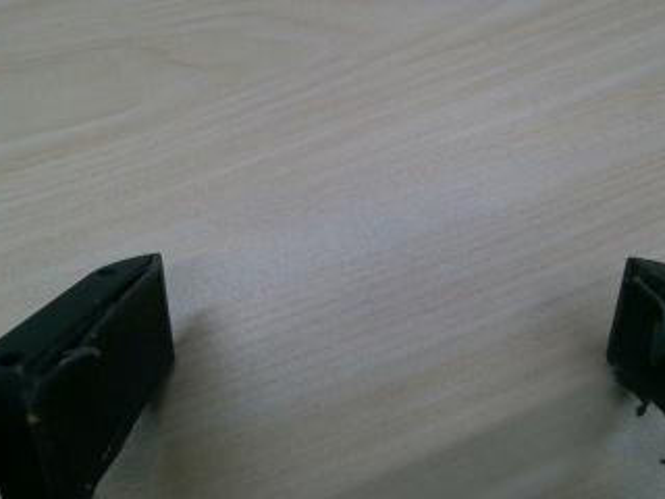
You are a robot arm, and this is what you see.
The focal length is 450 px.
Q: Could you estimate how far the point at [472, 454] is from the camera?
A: about 8.7 cm
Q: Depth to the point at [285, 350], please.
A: about 9.9 cm
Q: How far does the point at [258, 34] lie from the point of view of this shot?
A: about 14.3 cm
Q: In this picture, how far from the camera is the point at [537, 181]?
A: about 11.4 cm
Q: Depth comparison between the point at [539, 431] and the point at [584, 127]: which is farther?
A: the point at [584, 127]
